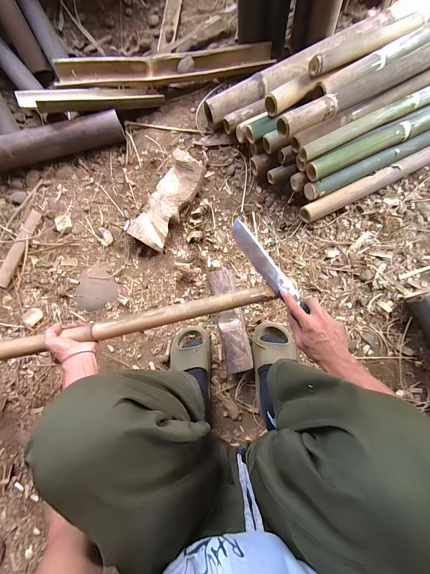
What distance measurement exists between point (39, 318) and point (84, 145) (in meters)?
0.537

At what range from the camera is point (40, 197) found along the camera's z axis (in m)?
0.716

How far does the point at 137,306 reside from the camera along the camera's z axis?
680 millimetres

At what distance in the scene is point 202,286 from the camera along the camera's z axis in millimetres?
680

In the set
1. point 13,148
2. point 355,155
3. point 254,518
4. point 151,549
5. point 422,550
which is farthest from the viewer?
point 13,148

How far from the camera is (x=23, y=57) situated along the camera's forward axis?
711 mm

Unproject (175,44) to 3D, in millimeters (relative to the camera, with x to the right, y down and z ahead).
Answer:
(-131, -800, 755)

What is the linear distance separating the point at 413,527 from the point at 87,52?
1.262 m

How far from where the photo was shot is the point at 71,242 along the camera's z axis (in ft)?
2.296

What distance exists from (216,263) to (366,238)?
1.438 feet

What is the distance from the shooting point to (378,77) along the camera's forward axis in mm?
513

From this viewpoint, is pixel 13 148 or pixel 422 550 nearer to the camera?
pixel 422 550

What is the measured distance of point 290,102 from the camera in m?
0.581

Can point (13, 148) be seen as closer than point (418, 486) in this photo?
No

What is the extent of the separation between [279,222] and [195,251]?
10.57 inches

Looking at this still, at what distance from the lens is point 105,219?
71.4cm

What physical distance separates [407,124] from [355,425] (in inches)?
29.21

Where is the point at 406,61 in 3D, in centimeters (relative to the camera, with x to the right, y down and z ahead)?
(44.0, -52.0, 52.7)

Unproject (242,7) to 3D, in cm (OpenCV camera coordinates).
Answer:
(7.8, -80.4, 65.9)

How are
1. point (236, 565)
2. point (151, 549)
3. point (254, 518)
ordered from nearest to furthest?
point (236, 565) < point (151, 549) < point (254, 518)

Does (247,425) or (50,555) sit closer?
(50,555)

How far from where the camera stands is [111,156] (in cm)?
73.8

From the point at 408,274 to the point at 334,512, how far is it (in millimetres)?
695
